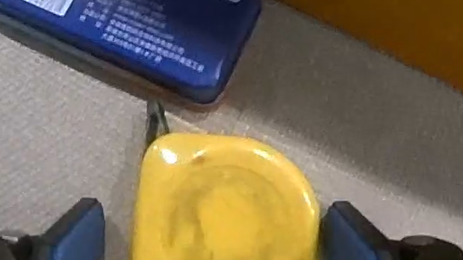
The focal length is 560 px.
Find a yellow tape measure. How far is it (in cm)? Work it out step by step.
Pixel: (220, 233)
Edge pixels: (131, 226), (319, 237)
Size in pixels = sqrt((319 - 131)^2 + (237 - 226)^2) = 188 px
Physical size ≈ 4.2 cm
Depth = focal length * physical size / size in pixels = 560 * 4.2 / 188 = 12.5 cm
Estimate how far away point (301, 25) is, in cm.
17.5
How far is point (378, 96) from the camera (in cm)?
16.8
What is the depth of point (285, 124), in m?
0.162
